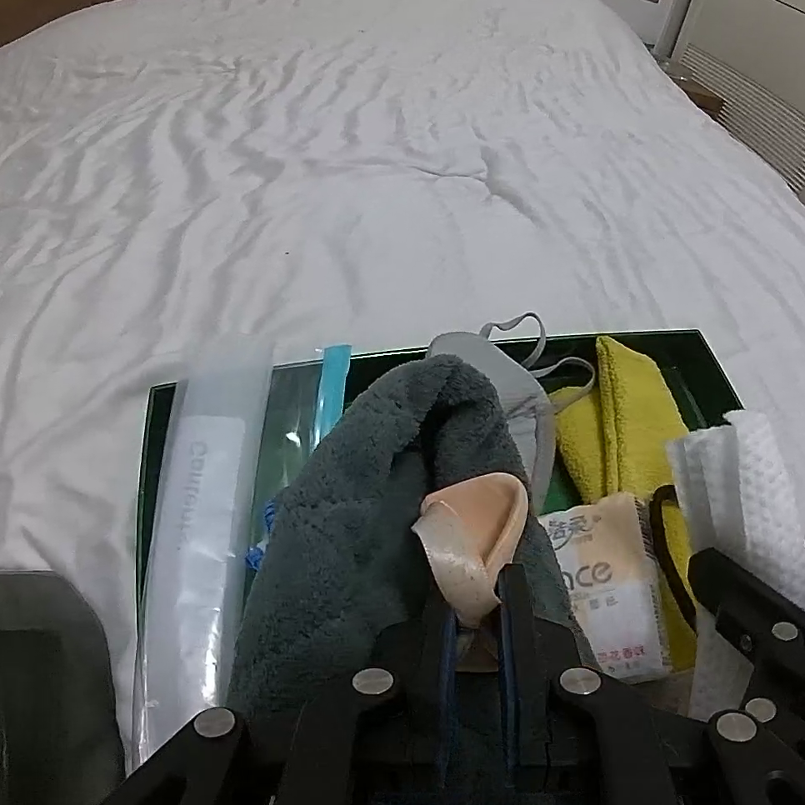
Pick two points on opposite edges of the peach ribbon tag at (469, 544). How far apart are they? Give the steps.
True size: about 2.4 cm
Edges: (413, 525), (511, 559)
Size in the image = sqrt((511 - 413)^2 + (559 - 525)^2) = 104 px
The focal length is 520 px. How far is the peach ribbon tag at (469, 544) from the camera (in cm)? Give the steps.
Distance = focal length * true size / size in the image = 520 * 2.4 / 104 = 12.0 cm
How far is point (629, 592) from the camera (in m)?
0.175
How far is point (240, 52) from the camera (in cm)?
53.5
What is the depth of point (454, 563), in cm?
11.1
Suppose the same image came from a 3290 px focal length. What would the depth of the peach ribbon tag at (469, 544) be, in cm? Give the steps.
Distance = focal length * true size / size in the image = 3290 * 2.4 / 104 = 75.9 cm
